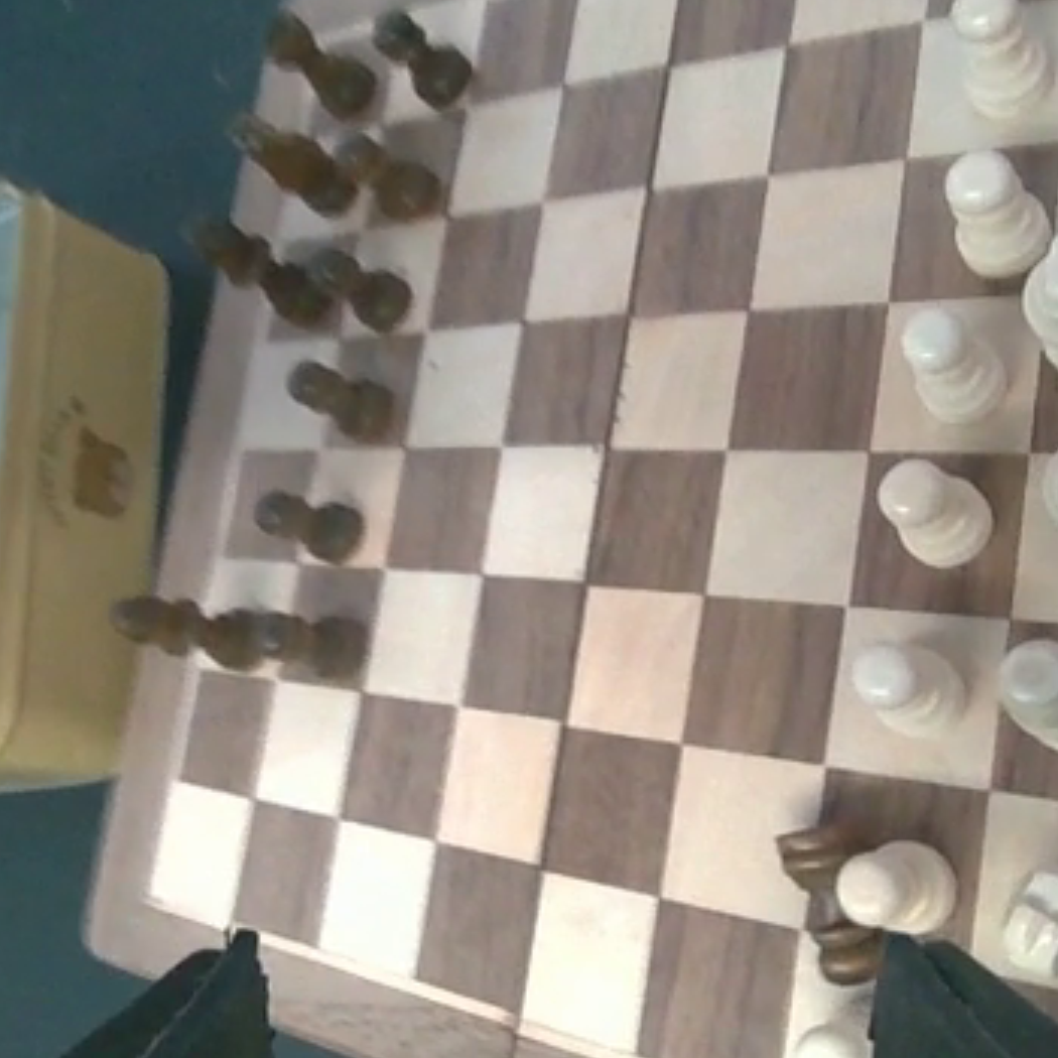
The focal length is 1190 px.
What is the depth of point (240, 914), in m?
0.29
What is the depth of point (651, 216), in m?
0.27
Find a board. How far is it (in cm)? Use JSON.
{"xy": [500, 856], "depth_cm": 25.5}
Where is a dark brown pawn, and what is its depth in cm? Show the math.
Pixel: (346, 86)
Edge pixels: (270, 31), (369, 105)
Size in pixels = sqrt((369 - 270)^2 + (105 - 31)^2) = 124 px
Actual size ≈ 3.2 cm
Depth = focal length * actual size / size in pixels = 1190 * 3.2 / 124 = 30.7 cm
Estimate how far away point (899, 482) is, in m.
0.20
